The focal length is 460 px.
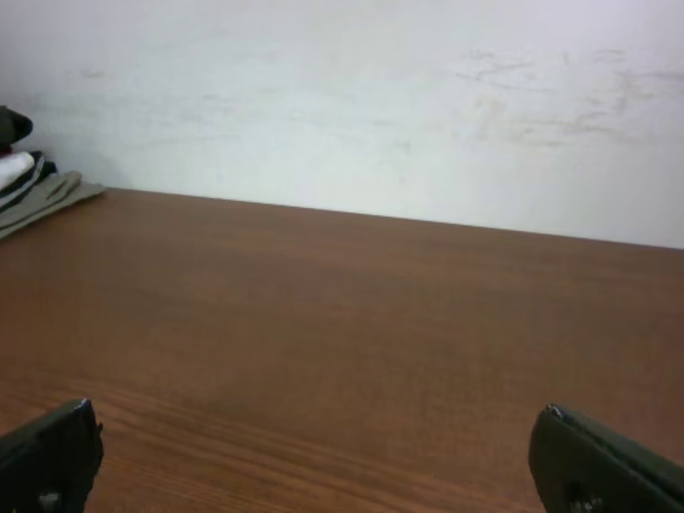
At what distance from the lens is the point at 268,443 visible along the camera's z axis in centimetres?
30.2

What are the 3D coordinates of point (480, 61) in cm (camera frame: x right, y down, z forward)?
(15.6, -22.0, 52.9)

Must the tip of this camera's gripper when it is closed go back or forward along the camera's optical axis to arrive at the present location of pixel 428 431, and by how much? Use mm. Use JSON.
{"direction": "forward", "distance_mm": 222}

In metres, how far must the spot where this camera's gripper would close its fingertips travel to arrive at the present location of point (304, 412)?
0.24

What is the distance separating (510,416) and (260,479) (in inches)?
6.97

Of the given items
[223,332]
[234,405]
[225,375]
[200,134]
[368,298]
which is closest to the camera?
[234,405]

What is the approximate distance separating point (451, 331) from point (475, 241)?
194 millimetres

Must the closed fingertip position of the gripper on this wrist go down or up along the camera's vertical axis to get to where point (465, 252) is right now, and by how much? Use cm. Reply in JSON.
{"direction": "up", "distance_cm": 3.9}

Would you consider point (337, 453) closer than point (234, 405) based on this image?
Yes

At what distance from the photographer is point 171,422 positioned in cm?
31.5

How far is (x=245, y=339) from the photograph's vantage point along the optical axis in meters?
0.40

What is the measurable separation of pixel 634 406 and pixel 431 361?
14.5cm

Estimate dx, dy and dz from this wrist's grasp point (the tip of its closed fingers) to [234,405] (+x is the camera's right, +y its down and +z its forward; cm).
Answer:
(-7.2, 7.3, 23.6)

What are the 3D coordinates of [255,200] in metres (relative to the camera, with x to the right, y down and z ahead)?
(-0.128, -0.083, 0.676)

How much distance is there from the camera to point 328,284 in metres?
0.48

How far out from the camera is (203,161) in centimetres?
66.5

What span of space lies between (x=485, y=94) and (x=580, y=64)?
0.326 feet

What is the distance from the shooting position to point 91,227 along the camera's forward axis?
592 mm

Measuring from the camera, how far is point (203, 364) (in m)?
0.37

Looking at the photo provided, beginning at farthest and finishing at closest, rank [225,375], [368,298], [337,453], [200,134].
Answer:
[200,134] → [368,298] → [225,375] → [337,453]

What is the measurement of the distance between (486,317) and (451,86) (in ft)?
0.91

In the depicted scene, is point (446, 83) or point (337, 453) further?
point (446, 83)

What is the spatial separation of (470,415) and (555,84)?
0.39m

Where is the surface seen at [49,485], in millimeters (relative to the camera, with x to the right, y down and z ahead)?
(-50, 39, 76)

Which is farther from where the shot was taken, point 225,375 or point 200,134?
point 200,134

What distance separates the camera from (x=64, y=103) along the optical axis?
671 mm

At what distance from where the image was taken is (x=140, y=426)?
1.018 ft
